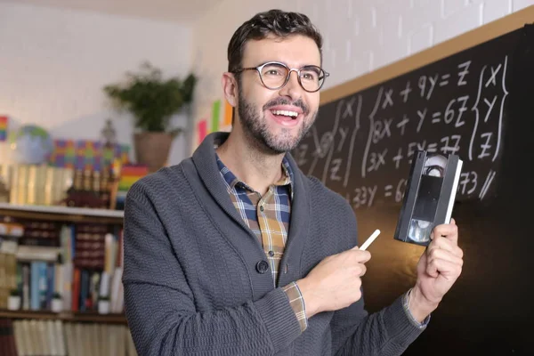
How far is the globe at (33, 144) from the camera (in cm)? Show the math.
Edge pixels: (33, 124), (33, 164)
Physical size ≈ 25.8 cm
Apparent size = 164 − 124 = 40 px
Focal length ≈ 710 px
Distance = focal length × physical size ÷ apparent size = 710 × 25.8 ÷ 40 = 457.9 cm
